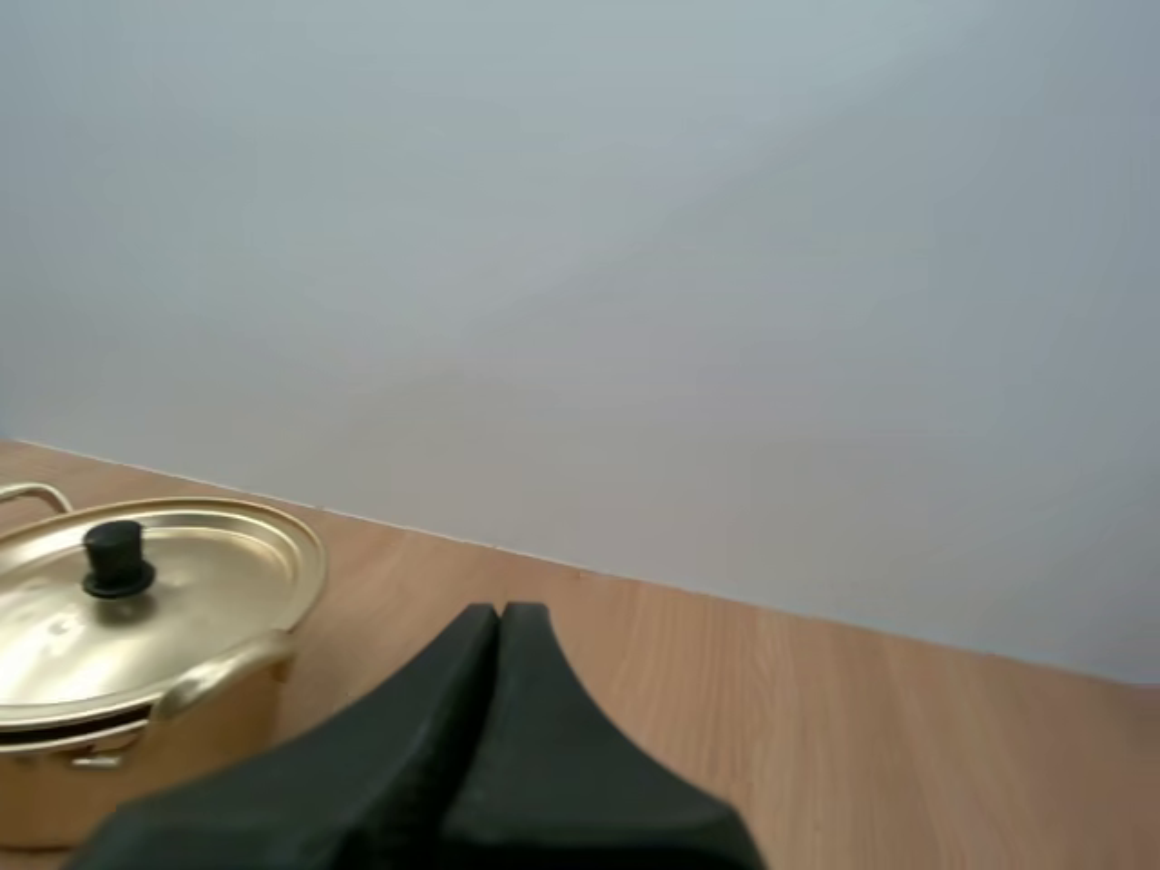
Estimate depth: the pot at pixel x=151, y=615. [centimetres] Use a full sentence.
The camera is separated from the pot at pixel x=151, y=615 by 27.2 cm.
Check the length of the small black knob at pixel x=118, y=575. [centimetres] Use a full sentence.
At full length, the small black knob at pixel x=118, y=575 measures close to 3.2 cm.
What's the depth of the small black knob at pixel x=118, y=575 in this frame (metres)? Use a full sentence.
The distance between the lens and the small black knob at pixel x=118, y=575 is 0.283 m.
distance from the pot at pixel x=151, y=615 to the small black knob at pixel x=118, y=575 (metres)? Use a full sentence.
The pot at pixel x=151, y=615 and the small black knob at pixel x=118, y=575 sit about 0.027 m from each other.
